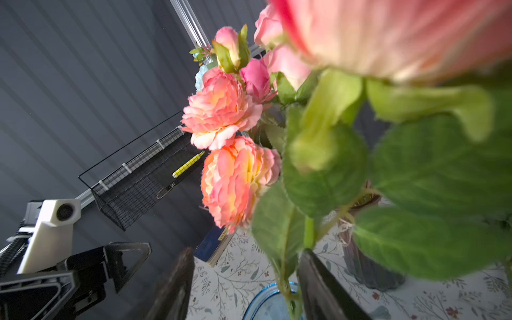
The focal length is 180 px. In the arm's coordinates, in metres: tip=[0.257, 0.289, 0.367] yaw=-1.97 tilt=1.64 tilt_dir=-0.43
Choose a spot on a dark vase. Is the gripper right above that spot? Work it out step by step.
Dark vase: at (368, 272)
Where the gripper would land: below the picture
Gap right in the picture ~ 0.094 m
Gap up in the picture ~ 0.147 m
Picture right, in the arm's axes = (cos(yaw), sin(yaw)) = (cos(-1.97), sin(-1.97)) = (-0.389, -0.921)
Picture up, in the arm's axes = (-sin(yaw), cos(yaw)) = (0.921, -0.389)
Move = gap right * picture right + gap up * picture up = 0.094 * (-0.389, -0.921) + 0.147 * (0.921, -0.389) = (0.099, -0.144) m
Goal = tip + move = (0.257, 0.289) + (0.099, -0.144) = (0.356, 0.145) m
Length of the move = sqrt(0.099**2 + (-0.144)**2) = 0.175 m
Lined up (within 0.02 m)? 0.175 >= 0.02, so no
